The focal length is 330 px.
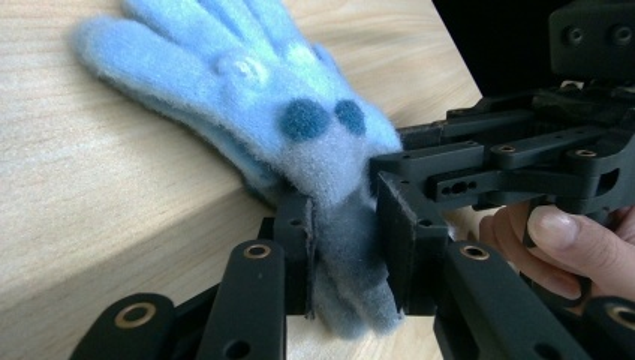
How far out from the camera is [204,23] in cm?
9.1

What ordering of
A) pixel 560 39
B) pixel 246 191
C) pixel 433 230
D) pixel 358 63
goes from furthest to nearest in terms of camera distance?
pixel 358 63
pixel 560 39
pixel 246 191
pixel 433 230

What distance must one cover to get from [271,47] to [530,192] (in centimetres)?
10.1

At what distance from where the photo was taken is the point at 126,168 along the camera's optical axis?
81mm

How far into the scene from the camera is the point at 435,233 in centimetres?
6.9

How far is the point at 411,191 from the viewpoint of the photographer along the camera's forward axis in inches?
3.31

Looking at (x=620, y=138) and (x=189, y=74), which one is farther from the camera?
(x=620, y=138)

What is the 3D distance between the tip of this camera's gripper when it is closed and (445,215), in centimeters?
11.0

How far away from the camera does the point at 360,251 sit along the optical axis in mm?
90

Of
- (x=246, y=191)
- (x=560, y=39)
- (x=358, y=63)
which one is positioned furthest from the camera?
(x=358, y=63)

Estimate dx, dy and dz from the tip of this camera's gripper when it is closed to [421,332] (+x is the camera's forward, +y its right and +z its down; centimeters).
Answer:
(2.6, 3.5, 5.9)

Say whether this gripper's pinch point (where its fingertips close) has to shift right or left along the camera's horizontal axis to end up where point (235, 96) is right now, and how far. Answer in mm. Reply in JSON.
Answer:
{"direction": "left", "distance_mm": 32}

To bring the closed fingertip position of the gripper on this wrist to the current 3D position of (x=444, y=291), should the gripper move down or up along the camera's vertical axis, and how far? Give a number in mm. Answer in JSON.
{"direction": "down", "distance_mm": 17}

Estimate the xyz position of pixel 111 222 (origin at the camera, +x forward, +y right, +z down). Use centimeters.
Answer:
(7.4, -4.7, 1.0)

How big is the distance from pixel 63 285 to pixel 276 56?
0.082 m

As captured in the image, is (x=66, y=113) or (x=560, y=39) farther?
(x=560, y=39)

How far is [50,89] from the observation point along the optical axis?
0.246ft

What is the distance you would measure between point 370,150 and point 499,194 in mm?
53

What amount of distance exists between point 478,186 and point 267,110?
0.253 ft

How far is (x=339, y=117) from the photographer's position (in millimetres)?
101

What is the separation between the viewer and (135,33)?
0.077 meters

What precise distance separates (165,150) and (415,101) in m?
0.184

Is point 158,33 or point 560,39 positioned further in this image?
point 560,39

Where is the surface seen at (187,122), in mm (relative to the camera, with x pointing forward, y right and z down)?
(82, -33, -15)

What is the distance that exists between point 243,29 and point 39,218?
2.86 inches

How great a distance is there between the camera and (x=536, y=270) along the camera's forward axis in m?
0.160

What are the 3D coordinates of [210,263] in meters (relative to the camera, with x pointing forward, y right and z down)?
(0.087, -0.028, 0.023)
